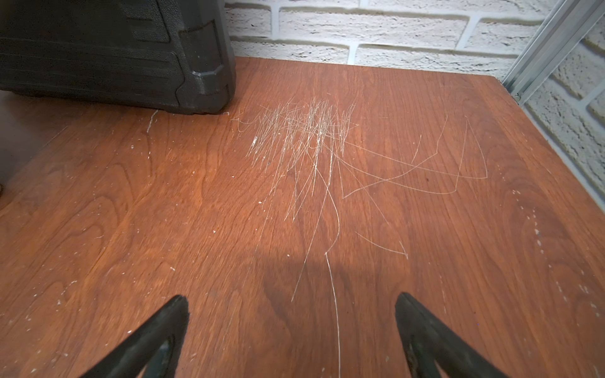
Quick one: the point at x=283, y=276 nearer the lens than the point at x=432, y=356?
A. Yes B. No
B

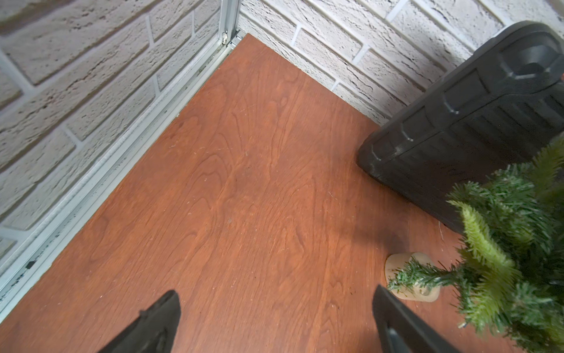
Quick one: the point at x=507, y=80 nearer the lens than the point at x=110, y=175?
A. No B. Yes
B

